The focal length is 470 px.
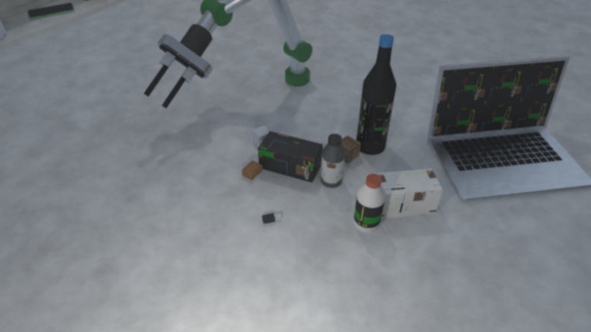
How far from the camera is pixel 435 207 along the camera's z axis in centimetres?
102.0

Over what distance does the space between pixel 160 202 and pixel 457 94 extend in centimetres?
74.8

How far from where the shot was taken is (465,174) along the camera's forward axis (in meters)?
1.113

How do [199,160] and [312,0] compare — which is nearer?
[199,160]

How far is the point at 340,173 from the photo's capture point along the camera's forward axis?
1069 mm

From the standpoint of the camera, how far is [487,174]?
3.654 ft

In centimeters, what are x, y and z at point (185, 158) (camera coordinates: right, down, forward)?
(-27.5, -1.9, 116.3)

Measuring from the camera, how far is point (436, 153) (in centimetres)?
117.0

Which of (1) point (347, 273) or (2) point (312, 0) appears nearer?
(1) point (347, 273)

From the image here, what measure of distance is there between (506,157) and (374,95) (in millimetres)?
377

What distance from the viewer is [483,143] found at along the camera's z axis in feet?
3.924

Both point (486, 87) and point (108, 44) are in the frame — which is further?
point (108, 44)

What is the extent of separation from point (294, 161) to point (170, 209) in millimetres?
297

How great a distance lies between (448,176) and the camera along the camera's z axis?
1.114 m

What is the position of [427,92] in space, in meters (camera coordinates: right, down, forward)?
(0.388, -0.215, 1.386)

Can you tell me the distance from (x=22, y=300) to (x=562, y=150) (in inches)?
49.02

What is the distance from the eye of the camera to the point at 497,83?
1.144 meters
